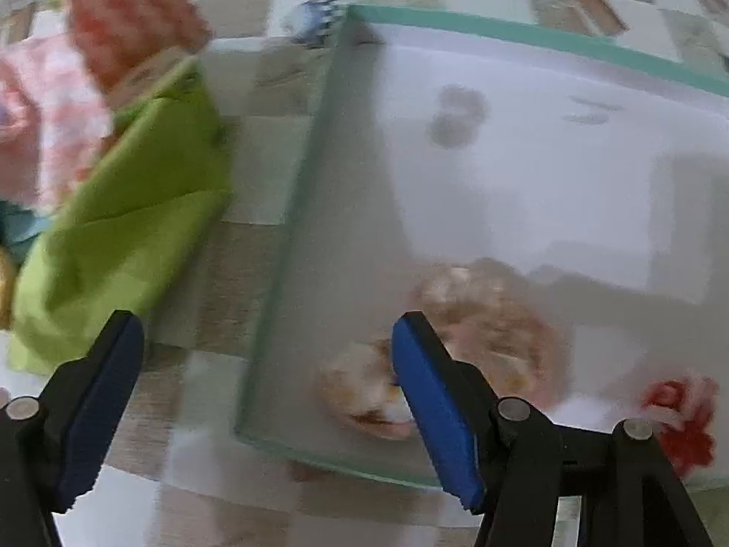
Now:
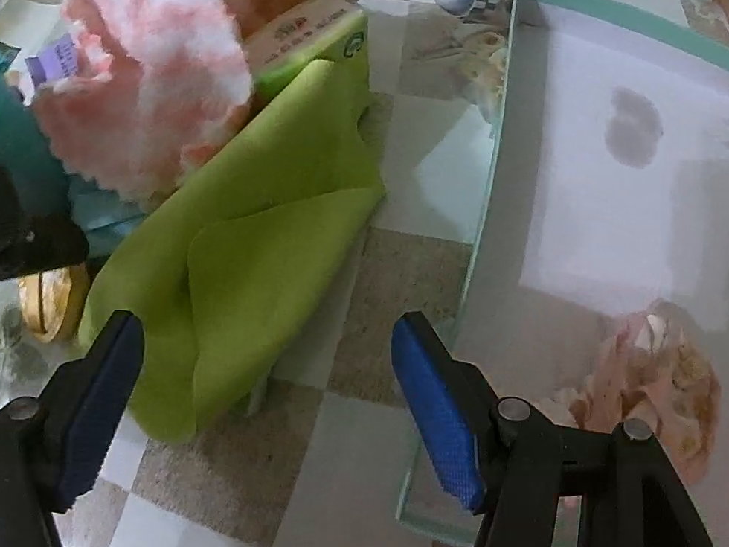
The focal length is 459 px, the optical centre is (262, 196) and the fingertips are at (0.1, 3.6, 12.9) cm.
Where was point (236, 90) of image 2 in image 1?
[100, 127]
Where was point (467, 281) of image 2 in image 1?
[290, 257]
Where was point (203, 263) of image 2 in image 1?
[87, 259]
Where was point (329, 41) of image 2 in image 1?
[167, 84]
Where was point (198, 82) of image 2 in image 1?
[78, 123]
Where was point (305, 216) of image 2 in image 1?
[159, 216]
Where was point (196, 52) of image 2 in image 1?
[75, 101]
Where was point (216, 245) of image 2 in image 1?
[94, 244]
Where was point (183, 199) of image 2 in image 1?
[68, 211]
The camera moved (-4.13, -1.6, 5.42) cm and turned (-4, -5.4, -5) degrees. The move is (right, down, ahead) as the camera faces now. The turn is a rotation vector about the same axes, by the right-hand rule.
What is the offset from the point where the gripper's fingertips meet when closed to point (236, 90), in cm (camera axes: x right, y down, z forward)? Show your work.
Same point in image 1: (100, 127)
Lens distortion: too large to triangulate
Estimated depth ≈ 14.3 cm
Right of the camera = (x − centre x) × depth ÷ focal length = (236 − 262) × 14.3 ÷ 459 = -0.8 cm
Down from the camera = (y − centre y) × depth ÷ focal length = (90 − 196) × 14.3 ÷ 459 = -3.3 cm
Offset = (right, down, depth) − fingertips = (-0.8, -3.3, 14.3) − (0.1, 3.6, 12.9) = (-0.9, -6.9, 1.4) cm
Is that point where the fingertips would close? no
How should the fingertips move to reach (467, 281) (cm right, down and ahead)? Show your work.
Same point in image 1: (290, 257)
Lens distortion: too large to triangulate
Estimated depth ≈ 13.0 cm
Right of the camera ≈ 6.3 cm
Down from the camera ≈ 2.6 cm
Offset = (right, down, depth) − fingertips = (6.3, 2.6, 13.0) − (0.1, 3.6, 12.9) = (6.2, -1.0, 0.1) cm
Is that point where the fingertips would close? no
